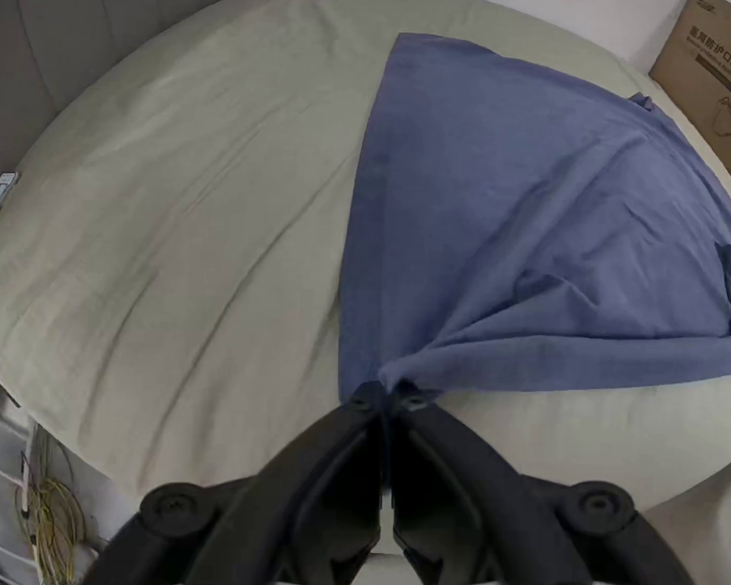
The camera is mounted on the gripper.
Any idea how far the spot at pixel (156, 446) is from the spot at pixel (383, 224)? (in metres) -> about 0.180 metres
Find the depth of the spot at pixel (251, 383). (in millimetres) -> about 138 millimetres
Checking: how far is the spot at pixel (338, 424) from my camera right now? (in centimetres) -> about 8.5 centimetres
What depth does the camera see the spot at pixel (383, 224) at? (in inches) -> about 7.1 inches
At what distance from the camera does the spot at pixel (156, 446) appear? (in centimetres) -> about 12.0 centimetres
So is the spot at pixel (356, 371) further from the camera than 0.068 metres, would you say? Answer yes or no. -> yes
